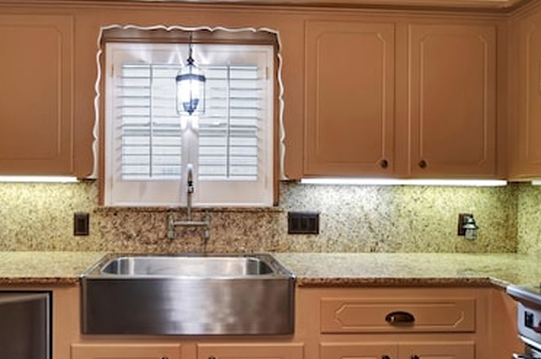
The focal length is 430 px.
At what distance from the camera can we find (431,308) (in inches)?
73.8

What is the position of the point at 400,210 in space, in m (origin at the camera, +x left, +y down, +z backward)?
(-0.69, 0.17, -2.47)

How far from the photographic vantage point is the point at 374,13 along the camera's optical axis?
2205mm

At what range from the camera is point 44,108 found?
1.91 m

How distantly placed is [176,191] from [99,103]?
597 mm

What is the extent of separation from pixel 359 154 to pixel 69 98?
1438 mm

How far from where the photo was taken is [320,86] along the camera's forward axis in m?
2.16

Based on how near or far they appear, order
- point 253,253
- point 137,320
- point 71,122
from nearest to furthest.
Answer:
point 137,320 → point 71,122 → point 253,253

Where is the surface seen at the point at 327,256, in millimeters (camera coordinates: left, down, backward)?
(-283, 398, -2287)

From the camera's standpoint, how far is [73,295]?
161cm

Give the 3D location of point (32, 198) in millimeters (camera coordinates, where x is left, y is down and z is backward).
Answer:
(1257, 99, -2114)

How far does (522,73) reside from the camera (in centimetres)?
224

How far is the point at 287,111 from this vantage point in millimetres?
2139

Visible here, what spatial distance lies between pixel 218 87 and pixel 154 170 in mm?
556

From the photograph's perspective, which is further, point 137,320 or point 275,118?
point 275,118

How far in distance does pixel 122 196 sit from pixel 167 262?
42 centimetres

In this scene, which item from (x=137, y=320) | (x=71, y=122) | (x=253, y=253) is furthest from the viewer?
(x=253, y=253)

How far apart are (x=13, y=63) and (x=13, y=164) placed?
483 mm

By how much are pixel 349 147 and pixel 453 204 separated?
75 cm

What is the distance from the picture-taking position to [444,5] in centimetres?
224

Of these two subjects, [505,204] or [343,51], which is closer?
[343,51]

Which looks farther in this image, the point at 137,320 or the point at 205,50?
the point at 205,50

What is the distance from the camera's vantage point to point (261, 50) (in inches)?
90.2
